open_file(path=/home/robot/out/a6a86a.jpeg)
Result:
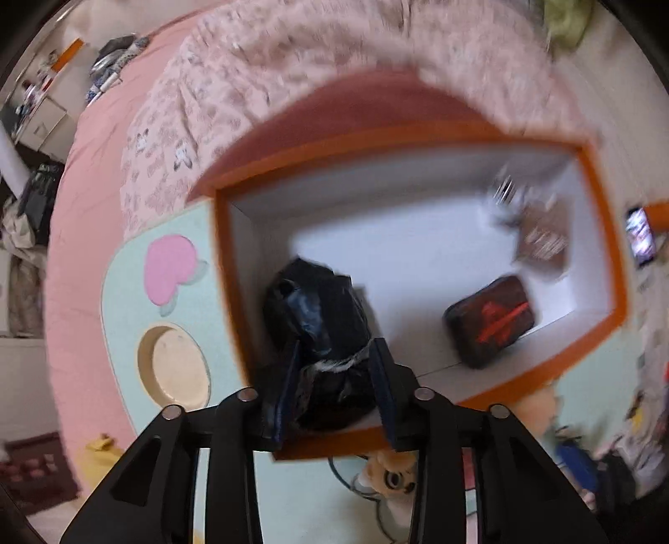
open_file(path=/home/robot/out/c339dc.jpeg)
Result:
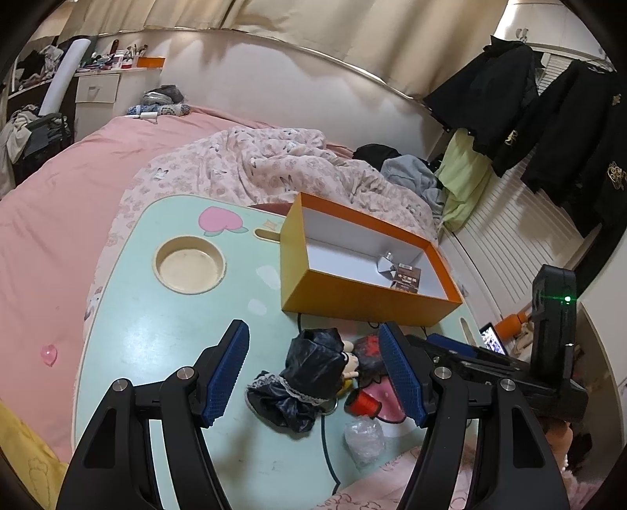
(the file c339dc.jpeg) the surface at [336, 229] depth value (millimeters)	335
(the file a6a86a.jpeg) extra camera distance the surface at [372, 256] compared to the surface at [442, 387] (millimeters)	35
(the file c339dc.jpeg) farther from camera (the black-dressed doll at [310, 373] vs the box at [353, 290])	box
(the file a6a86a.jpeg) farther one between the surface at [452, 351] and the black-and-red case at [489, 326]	surface at [452, 351]
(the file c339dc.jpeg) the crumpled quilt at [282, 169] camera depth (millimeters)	662
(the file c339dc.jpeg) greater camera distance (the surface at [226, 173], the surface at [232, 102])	surface at [232, 102]
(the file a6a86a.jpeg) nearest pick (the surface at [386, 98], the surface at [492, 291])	surface at [492, 291]
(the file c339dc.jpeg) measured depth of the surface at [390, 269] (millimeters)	357
